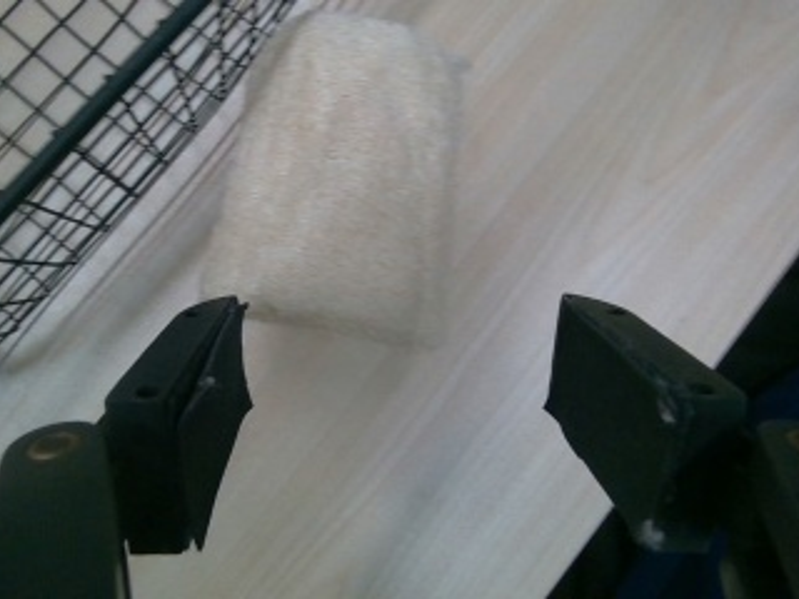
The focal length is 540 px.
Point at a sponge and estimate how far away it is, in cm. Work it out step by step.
Pixel: (330, 238)
Endpoints: (237, 153), (450, 193)
Span in pixels = √((450 − 237)² + (193 − 153)²) = 217 px
Physical span ≈ 5.3 cm
Depth = focal length × physical span / span in pixels = 540 × 5.3 / 217 = 13.2 cm
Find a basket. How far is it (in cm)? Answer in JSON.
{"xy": [13, 108], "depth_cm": 16.2}
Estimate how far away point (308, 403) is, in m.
0.18
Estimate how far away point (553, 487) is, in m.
0.20
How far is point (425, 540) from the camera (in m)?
0.20
